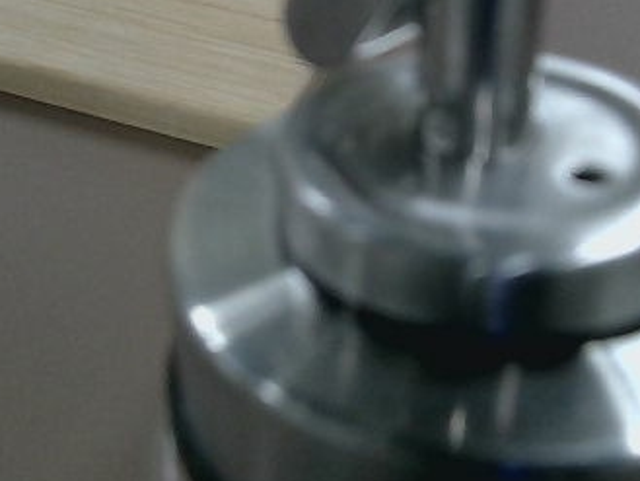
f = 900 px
Estimate depth: the surface at (639, 125). Report lengths in centimeters.
=> 17.7
The surface at (428, 168) from the surface at (639, 125), distance (centimeters)?
=> 4.7
If you measured straight from the surface at (341, 236) to the surface at (440, 238) with a ruler, what would you get (centimeters)?
=> 1.7
How distant is the surface at (500, 369) from the surface at (530, 154) (centimeters)?
=> 4.1
From where this photo was taken, how far away is the surface at (440, 238) (centimeters)?
=> 14.8
The surface at (530, 154) closer than 10 cm to the lens? (yes/no)
=> no
